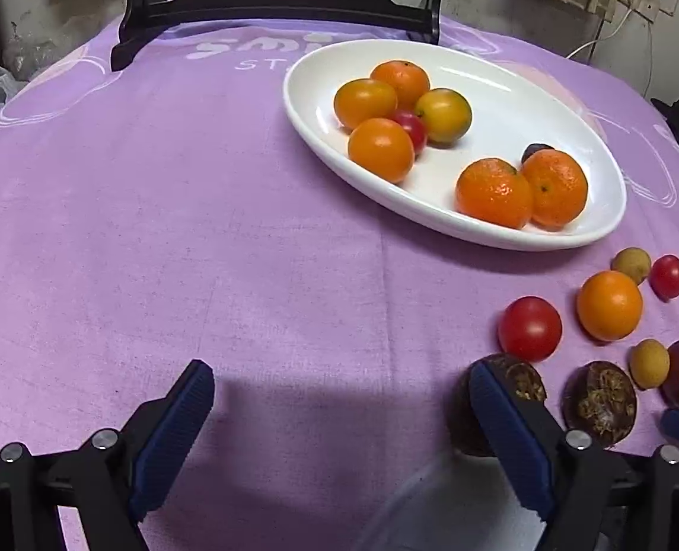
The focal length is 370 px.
[request] Given the point at (145, 413) and the point at (261, 335), return the one closer to the camera.
[reply] The point at (145, 413).
[request] What's the camera's distance to the point at (197, 384)? Roughly is fine. Spell it out.
[reply] Four inches.
[request] Which sits closer to the camera, the point at (225, 476) or the point at (144, 338), in this frame?
[reply] The point at (225, 476).
